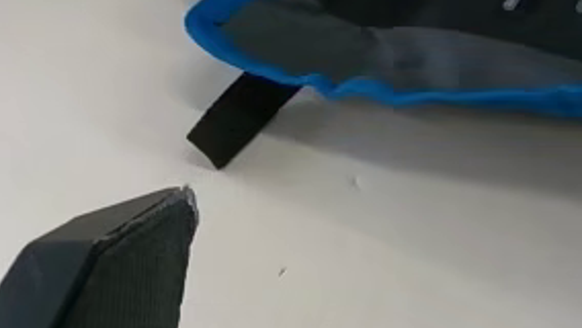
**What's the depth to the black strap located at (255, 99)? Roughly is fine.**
9 inches

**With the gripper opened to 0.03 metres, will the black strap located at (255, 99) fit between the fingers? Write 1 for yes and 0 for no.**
1

